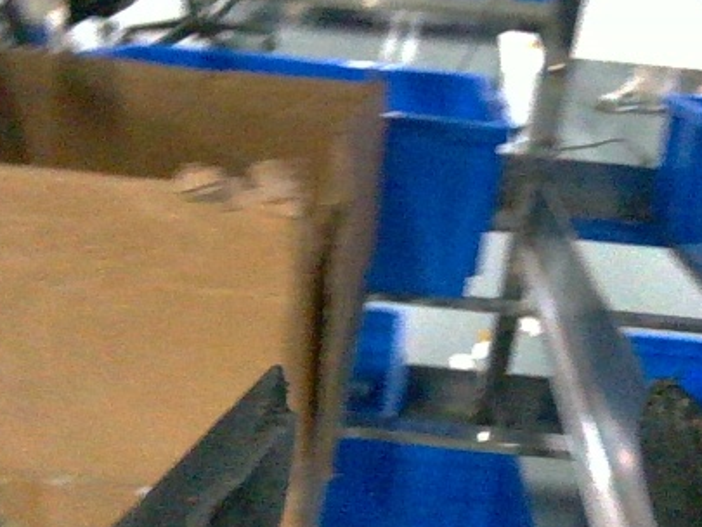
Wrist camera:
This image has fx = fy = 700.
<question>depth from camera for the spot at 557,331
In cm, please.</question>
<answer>59.5 cm.</answer>
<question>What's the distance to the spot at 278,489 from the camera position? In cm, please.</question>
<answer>9.2 cm.</answer>
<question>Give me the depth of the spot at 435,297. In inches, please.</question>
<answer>29.1 in.</answer>
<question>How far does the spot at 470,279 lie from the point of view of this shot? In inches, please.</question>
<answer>29.2 in.</answer>
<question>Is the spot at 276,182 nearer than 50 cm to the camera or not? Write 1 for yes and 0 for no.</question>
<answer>1</answer>
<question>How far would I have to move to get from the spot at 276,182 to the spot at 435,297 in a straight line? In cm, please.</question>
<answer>48.5 cm.</answer>
